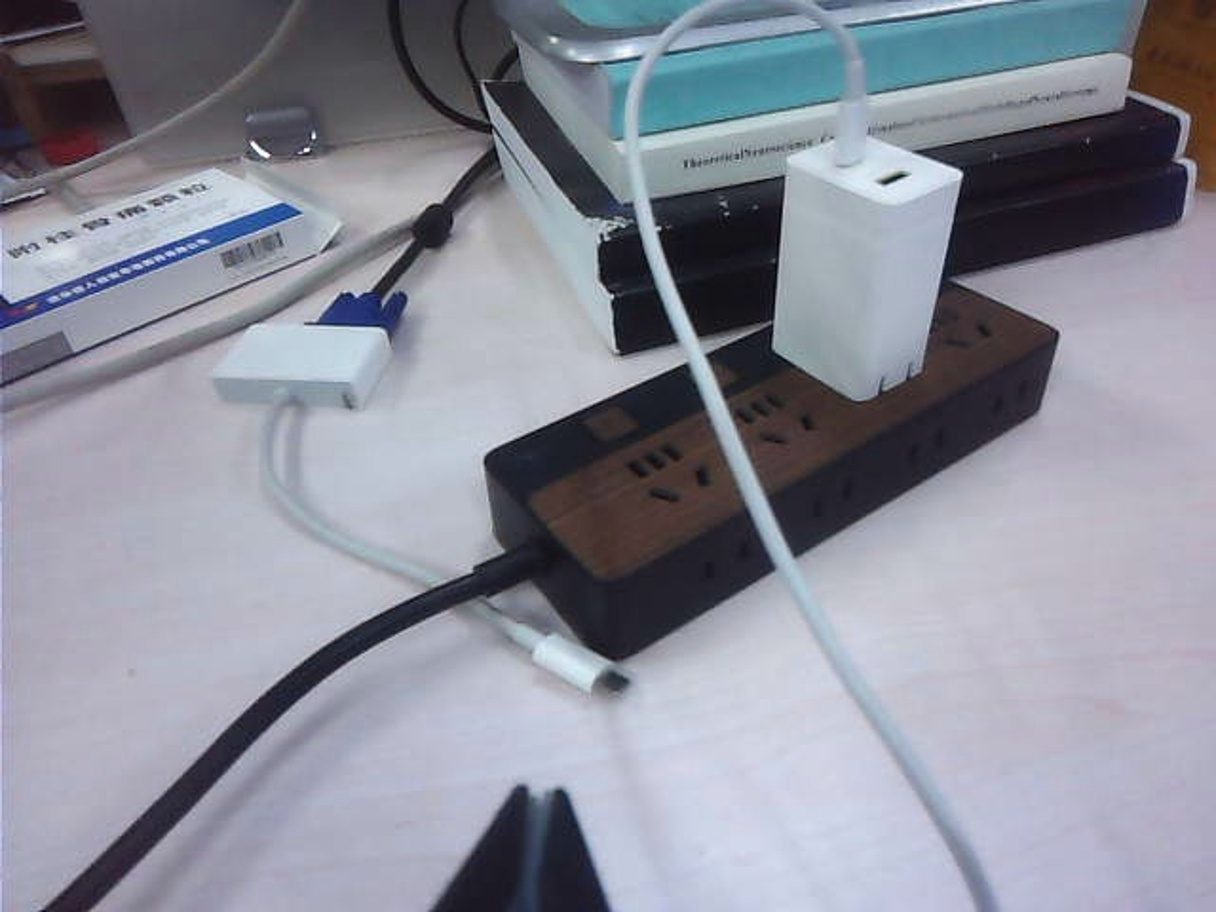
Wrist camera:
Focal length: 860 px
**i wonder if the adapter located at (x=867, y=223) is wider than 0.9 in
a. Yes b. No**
a. Yes

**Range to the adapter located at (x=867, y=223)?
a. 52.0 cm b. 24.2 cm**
b. 24.2 cm

